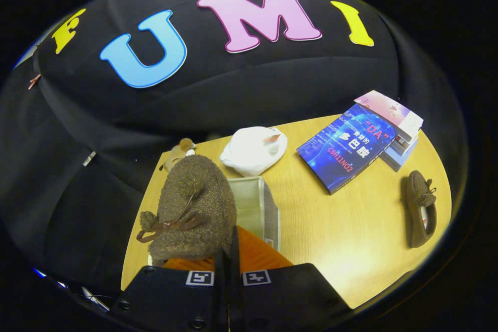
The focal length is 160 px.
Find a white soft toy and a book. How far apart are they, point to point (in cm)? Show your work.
White soft toy: pixel (256, 146), depth: about 41.3 cm
Book: pixel (346, 146), depth: about 34.9 cm
Gap in the image plane: about 23.4 cm
Depth gap = 41.3 - 34.9 = 6.4 cm
Straight-line distance = sqrt(gap in the image plane^2 + depth gap^2) = sqrt(23.4^2 + 6.4^2) = 24.3 cm
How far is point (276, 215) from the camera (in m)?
0.336
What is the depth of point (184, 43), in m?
0.402
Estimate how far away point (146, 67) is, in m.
0.468
